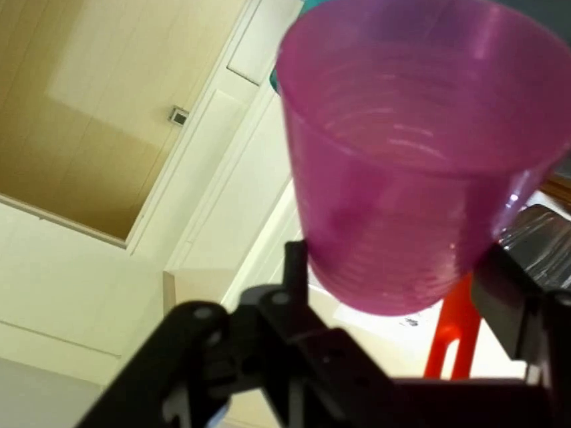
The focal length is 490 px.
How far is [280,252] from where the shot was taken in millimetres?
1214

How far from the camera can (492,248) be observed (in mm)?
150

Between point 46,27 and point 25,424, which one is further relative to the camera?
point 46,27

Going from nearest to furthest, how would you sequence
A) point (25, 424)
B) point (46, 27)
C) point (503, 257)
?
point (503, 257) < point (25, 424) < point (46, 27)

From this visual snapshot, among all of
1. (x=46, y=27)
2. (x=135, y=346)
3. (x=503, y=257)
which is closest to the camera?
(x=503, y=257)

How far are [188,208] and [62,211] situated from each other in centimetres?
114.3

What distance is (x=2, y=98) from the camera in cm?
262.5

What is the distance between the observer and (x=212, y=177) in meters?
2.077

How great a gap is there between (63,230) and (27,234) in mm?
133

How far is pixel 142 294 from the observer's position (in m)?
2.180

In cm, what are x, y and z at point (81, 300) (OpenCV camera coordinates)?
(-87.6, 37.2, 213.9)

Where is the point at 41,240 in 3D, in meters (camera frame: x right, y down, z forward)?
(-0.991, 0.109, 2.028)

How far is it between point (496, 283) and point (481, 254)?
0.020 m

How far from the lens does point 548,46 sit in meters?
0.117

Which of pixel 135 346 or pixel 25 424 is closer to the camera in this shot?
pixel 25 424

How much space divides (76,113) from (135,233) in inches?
40.07

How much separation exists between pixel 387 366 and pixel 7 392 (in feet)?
5.856

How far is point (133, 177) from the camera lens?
2880 mm

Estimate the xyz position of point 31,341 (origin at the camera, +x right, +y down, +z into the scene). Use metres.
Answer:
(-1.102, 0.554, 2.160)

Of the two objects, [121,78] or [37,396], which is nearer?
[37,396]

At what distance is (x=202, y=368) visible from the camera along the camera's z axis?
0.107 meters

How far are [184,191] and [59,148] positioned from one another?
109.1cm

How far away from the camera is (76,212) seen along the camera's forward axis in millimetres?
2867
